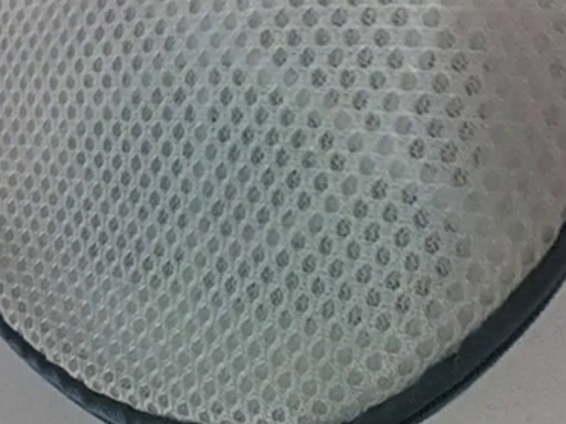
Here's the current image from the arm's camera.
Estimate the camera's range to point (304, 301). Depth: 9.1cm.
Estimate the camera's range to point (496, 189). Depth: 8.2cm.
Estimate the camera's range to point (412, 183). Depth: 8.6cm.
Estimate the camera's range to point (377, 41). Depth: 8.8cm.
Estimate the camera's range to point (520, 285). Depth: 8.0cm.
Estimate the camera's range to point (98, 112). Depth: 10.1cm.
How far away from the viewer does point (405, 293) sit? It's about 8.6cm away.
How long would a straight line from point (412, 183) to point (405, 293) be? Roughly 1.9cm.
